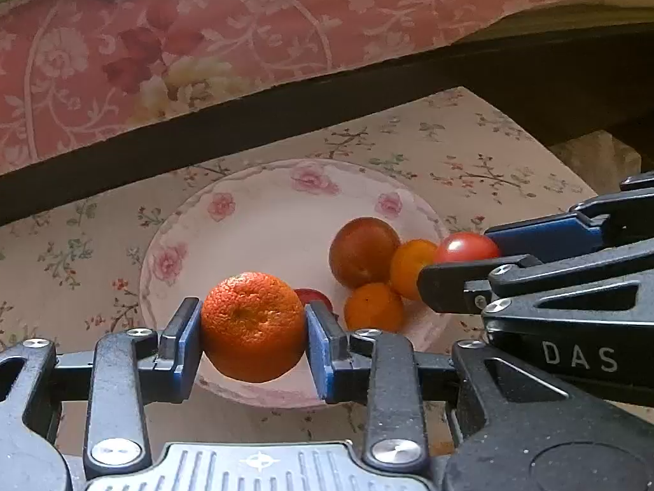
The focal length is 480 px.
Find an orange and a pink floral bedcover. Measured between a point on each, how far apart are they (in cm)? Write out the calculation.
Orange: pixel (251, 315), depth ≈ 13.7 cm
Pink floral bedcover: pixel (88, 62), depth ≈ 33.3 cm
Offset in the image plane ≈ 18.7 cm
Depth offset = 33.3 - 13.7 = 19.6 cm
Total distance = √(offset in the image plane² + depth offset²) = √(18.7² + 19.6²) = 27.1 cm
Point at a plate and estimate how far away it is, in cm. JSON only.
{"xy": [272, 217], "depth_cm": 32.5}
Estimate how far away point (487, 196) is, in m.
0.33
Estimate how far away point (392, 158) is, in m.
0.37
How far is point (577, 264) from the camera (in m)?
0.10
